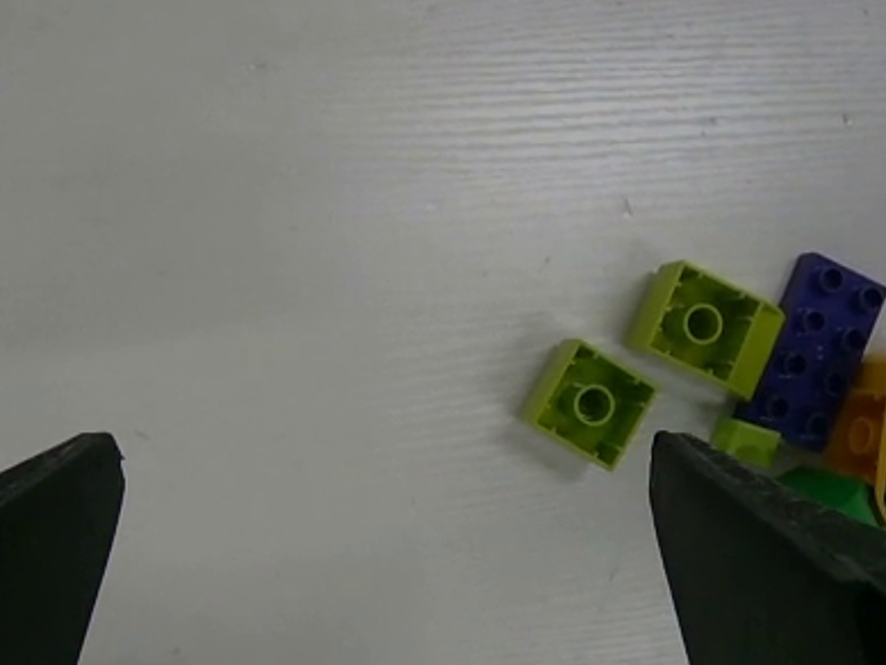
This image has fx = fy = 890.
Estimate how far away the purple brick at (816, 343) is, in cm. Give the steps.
Physical span: about 6.1 cm
Edges: (781, 431), (847, 267)
Span in pixels = sqrt((847 - 781)^2 + (431 - 267)^2) = 177 px
Distance = focal length * physical span / span in pixels = 890 * 6.1 / 177 = 30.7 cm
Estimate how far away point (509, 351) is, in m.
0.304
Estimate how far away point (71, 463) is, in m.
0.131
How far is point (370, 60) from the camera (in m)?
0.299
